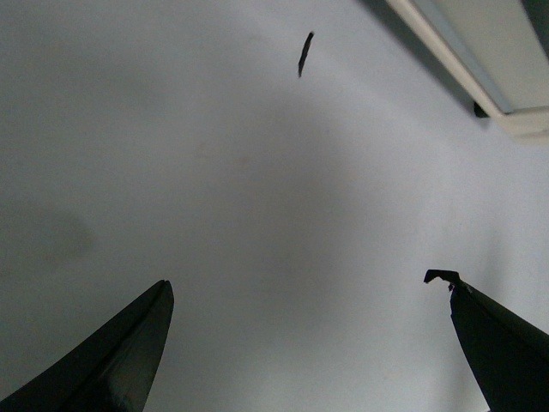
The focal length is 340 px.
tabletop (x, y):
(304, 52)
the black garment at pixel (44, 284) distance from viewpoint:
Can't see any black garment.
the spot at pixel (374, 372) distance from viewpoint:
8.2 inches.
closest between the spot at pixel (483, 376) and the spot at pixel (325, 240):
The spot at pixel (483, 376).
